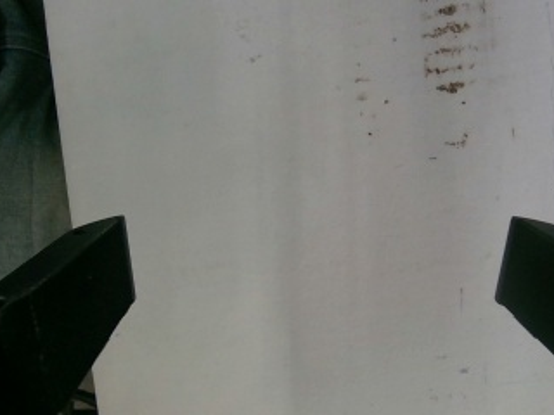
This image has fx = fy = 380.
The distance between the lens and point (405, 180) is 22.6cm.
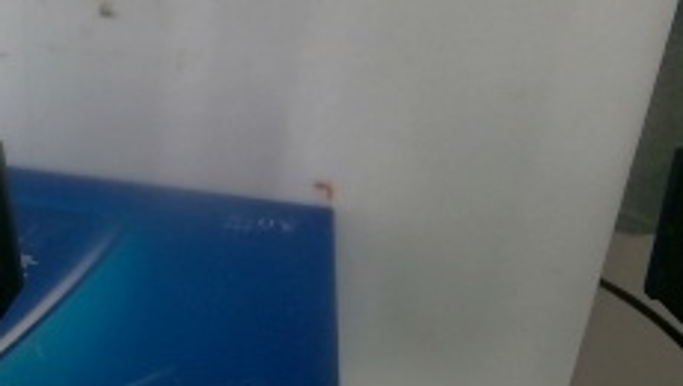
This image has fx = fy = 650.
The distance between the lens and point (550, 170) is 32.1cm.
